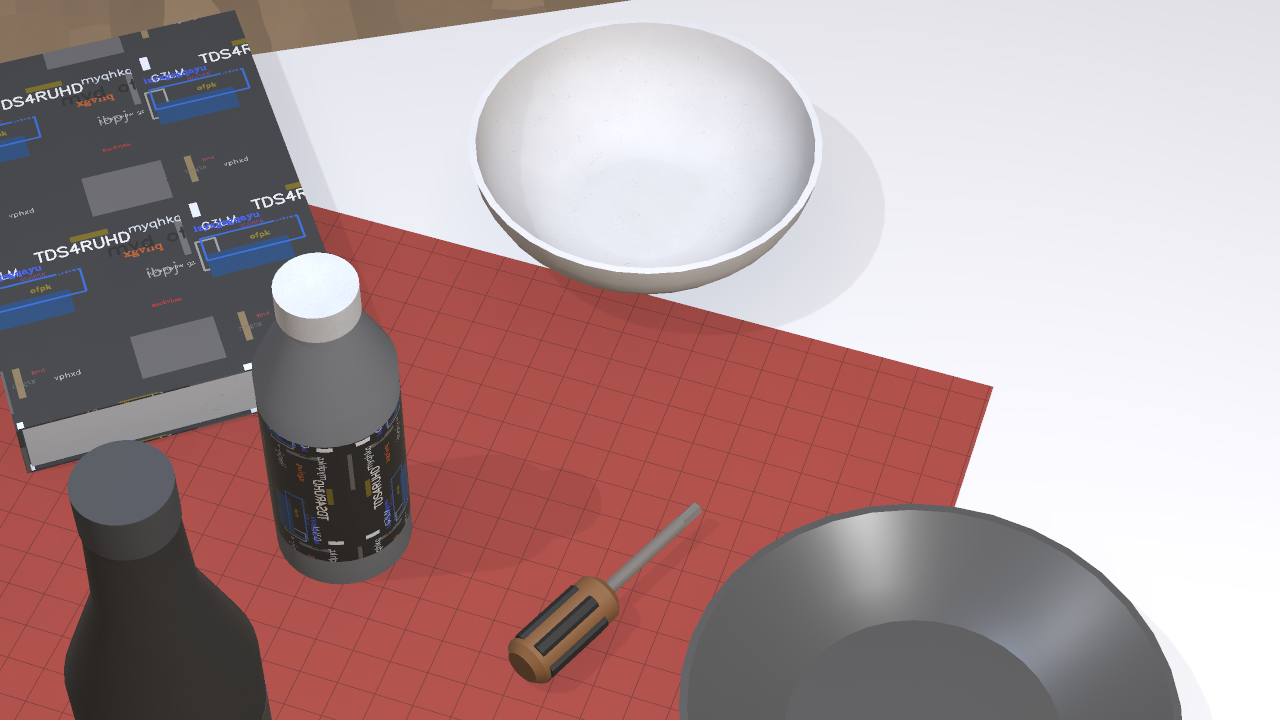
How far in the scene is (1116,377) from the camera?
42.26 inches

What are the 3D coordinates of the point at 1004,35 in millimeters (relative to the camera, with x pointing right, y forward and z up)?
(165, 1199, 147)

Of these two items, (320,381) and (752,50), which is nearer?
(320,381)

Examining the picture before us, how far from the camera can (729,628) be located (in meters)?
0.969

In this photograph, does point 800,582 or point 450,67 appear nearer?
point 800,582

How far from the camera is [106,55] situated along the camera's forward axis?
1141 mm

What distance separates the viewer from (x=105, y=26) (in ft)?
6.813

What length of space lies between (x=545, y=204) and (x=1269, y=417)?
31.2 cm

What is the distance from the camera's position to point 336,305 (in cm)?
90.2

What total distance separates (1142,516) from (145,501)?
1.451ft

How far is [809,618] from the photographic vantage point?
3.233ft

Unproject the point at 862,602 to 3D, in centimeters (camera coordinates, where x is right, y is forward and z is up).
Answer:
(8.4, 99.2, -9.1)

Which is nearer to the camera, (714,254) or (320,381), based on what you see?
(320,381)

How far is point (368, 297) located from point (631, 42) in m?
0.162

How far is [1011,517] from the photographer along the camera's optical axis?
102.8 cm

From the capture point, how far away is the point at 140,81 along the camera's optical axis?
1131 mm

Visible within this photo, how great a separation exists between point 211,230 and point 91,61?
0.377ft

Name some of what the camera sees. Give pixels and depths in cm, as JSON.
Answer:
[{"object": "screwdriver", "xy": [581, 613], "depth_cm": 97.1}]
